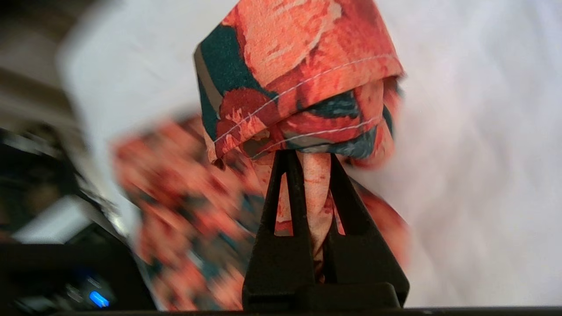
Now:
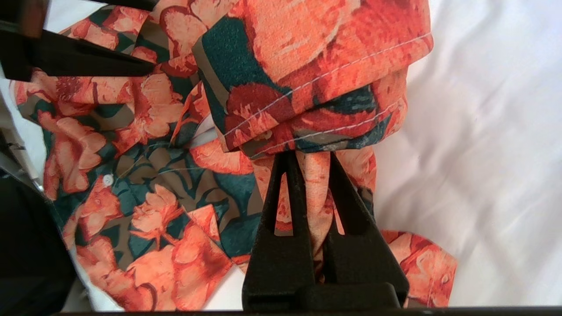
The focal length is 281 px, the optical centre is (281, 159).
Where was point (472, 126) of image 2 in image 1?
[475, 247]
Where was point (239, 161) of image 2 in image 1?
hidden
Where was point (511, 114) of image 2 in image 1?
[506, 243]
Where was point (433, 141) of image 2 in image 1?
[445, 254]
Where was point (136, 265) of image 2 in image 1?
hidden
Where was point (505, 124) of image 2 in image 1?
[501, 250]
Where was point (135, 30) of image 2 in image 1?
hidden
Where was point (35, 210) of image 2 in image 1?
[123, 257]
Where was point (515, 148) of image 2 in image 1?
[507, 270]
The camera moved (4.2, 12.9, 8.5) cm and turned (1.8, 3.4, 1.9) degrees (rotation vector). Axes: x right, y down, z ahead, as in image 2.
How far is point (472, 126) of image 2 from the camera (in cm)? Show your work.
In image 1: (475, 247)
Lens distortion: small
Corrected for the turn = (475, 247) rotated by (-1.8, -3.4, -1.9) degrees = (456, 247)
Shift in y = 247 − 126 = 121 px
Pixels from centre = 247 − 159 = 88 px
Depth = (focal length × move down − pixels from centre × move ahead) ÷ shift = (281 × 12.9 − 88 × 8.5) ÷ 121 = (3624.9 − 748) ÷ 121 = 2876.9 ÷ 121 = 23.8 cm
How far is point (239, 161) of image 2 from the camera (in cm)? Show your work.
In image 1: hidden, so can't triangulate
Depth by eye ≈ 27.5 cm
